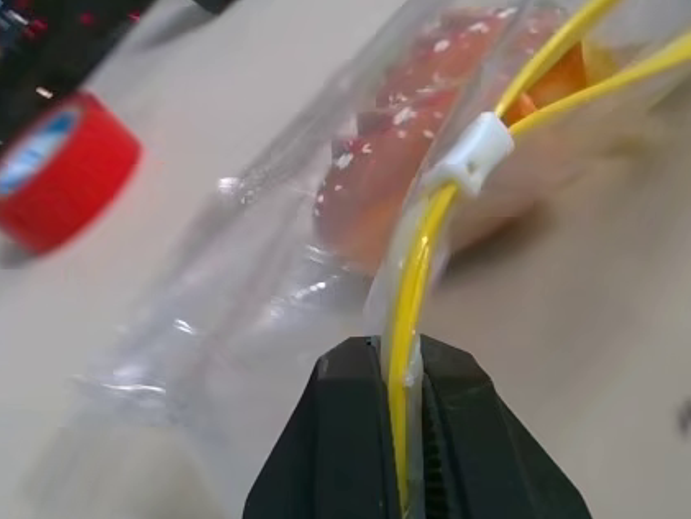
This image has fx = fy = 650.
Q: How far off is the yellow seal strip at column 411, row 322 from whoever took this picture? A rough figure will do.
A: 8 cm
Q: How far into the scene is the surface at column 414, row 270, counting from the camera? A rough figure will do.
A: 9 cm
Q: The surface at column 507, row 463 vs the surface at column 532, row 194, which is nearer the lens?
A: The surface at column 507, row 463
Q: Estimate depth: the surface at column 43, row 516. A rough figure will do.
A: 22 cm
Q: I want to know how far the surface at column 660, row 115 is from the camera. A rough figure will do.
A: 18 cm
